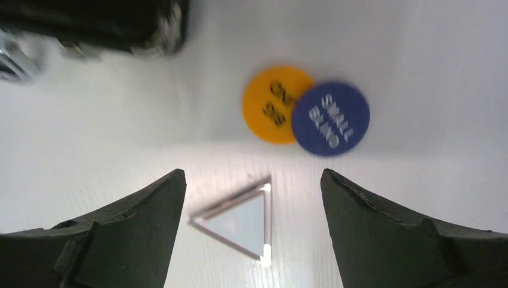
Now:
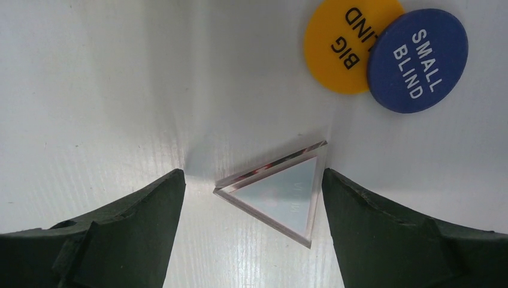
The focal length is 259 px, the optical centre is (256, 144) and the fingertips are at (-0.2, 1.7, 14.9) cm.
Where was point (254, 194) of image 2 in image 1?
[219, 223]
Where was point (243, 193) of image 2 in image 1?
[210, 222]
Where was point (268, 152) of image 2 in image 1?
[227, 189]
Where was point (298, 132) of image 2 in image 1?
[248, 174]
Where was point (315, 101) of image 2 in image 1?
[258, 149]
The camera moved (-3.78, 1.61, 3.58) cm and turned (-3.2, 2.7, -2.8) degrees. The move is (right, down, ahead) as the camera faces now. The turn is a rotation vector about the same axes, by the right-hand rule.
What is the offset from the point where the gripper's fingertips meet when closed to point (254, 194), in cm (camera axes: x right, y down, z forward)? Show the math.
In image 1: (219, 223)
Lens distortion: small
With the camera's turn undone = (219, 223) rotated by (3.2, -2.7, 2.8) degrees = (204, 206)
Shift in x = 204 - 254 = -50 px
Pixels from centre = 204 - 256 = -52 px
Depth = (focal length * move right - pixels from centre * move ahead) / shift = (259 * (-3.78) - (-52) * 3.58) / (-50) = (-979.02 - (-186.16)) / (-50) = -792.86 / (-50) = 15.9 cm
Right of the camera = (x - centre x) * depth / focal length = (254 - 256) * 15.9 / 259 = -0.1 cm
Down from the camera = (y - centre y) * depth / focal length = (194 - 144) * 15.9 / 259 = 3.1 cm
From the fingertips = (right, down, depth) - fingertips = (-0.1, 3.1, 15.9) - (-0.2, 1.7, 14.9) = (0.1, 1.4, 1.0) cm
Would the fingertips close on that exact spot? maybe
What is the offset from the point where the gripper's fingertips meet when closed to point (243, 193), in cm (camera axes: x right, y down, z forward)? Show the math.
In image 1: (210, 222)
Lens distortion: small
With the camera's turn undone = (210, 222) rotated by (3.2, -2.7, 2.8) degrees = (195, 205)
Shift in x = 195 - 243 = -48 px
Pixels from centre = 195 - 256 = -61 px
Depth = (focal length * move right - pixels from centre * move ahead) / shift = (259 * (-3.78) - (-61) * 3.58) / (-48) = (-979.02 - (-218.38)) / (-48) = -760.64 / (-48) = 15.8 cm
Right of the camera = (x - centre x) * depth / focal length = (243 - 256) * 15.8 / 259 = -0.8 cm
Down from the camera = (y - centre y) * depth / focal length = (193 - 144) * 15.8 / 259 = 3.0 cm
From the fingertips = (right, down, depth) - fingertips = (-0.8, 3.0, 15.8) - (-0.2, 1.7, 14.9) = (-0.6, 1.3, 0.9) cm
Would the fingertips close on that exact spot? maybe
